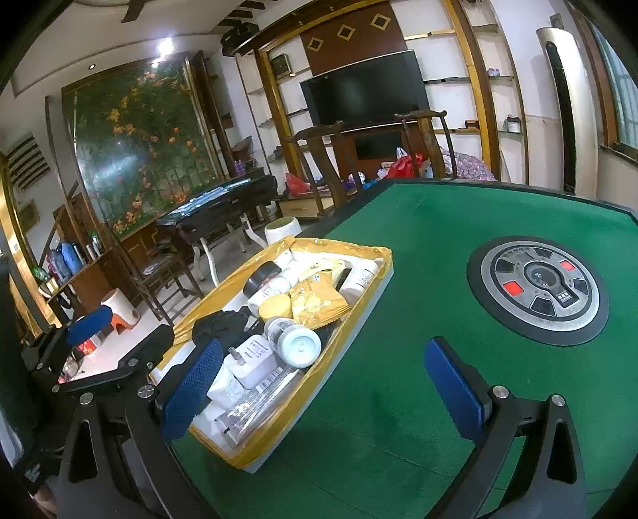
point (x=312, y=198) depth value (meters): 2.33
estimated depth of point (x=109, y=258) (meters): 1.75
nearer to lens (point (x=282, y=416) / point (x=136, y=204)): point (x=282, y=416)
